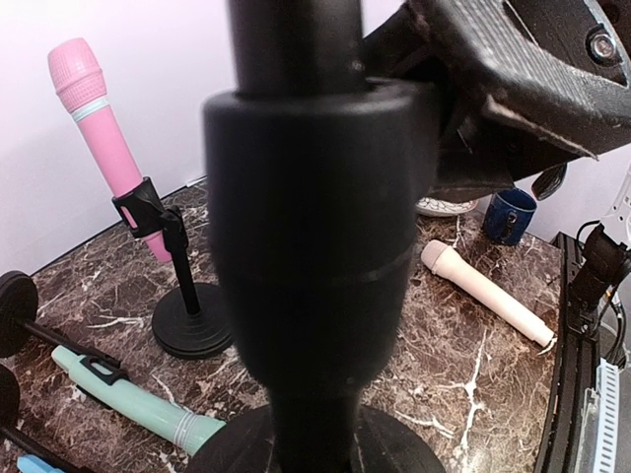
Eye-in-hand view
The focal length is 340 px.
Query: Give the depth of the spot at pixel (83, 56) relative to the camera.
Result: 20.8 centimetres
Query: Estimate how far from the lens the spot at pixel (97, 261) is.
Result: 45.9 centimetres
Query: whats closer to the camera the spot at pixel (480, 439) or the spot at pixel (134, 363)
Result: the spot at pixel (480, 439)
